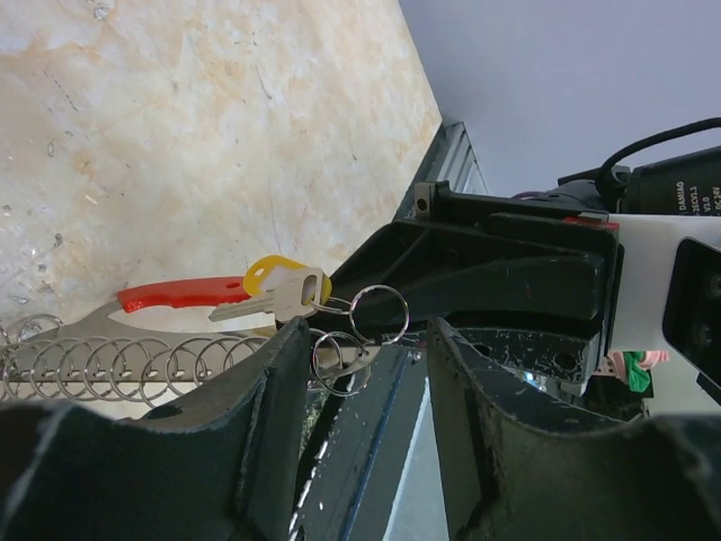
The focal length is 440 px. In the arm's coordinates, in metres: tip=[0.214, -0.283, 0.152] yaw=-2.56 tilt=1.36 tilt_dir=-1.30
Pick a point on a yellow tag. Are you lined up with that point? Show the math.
Yellow tag: pixel (266, 273)
Spot straight below the gripper: (147, 358)
Gap right in the picture ≈ 0.004 m
Gap up in the picture ≈ 0.032 m
Picture right, in the arm's axes = (cos(yaw), sin(yaw)) = (cos(-2.56), sin(-2.56)) = (-0.836, -0.549)
Picture up, in the arm's axes = (-sin(yaw), cos(yaw)) = (0.549, -0.836)
Move = gap right × picture right + gap up × picture up = 0.004 × (-0.836, -0.549) + 0.032 × (0.549, -0.836) = (0.014, -0.029) m
New position = tip + move = (0.214, -0.283) + (0.014, -0.029) = (0.228, -0.312) m
Length of the move = √(0.014² + (-0.029)²) = 0.032 m
Lined up (within 0.02 m)? 0.032 ≥ 0.02, so no
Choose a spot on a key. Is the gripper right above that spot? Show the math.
Key: pixel (284, 301)
Spot straight below the gripper: (147, 358)
Gap right in the picture ≈ 0.000 m
Gap up in the picture ≈ 0.015 m
Picture right, in the arm's axes = (cos(yaw), sin(yaw)) = (cos(-2.56), sin(-2.56)) = (-0.836, -0.549)
Picture up, in the arm's axes = (-sin(yaw), cos(yaw)) = (0.549, -0.836)
Move = gap right × picture right + gap up × picture up = 0.000 × (-0.836, -0.549) + 0.015 × (0.549, -0.836) = (0.008, -0.013) m
New position = tip + move = (0.214, -0.283) + (0.008, -0.013) = (0.222, -0.296) m
Length of the move = √(0.008² + (-0.013)²) = 0.015 m
Lined up (within 0.02 m)? 0.015 < 0.02, so yes
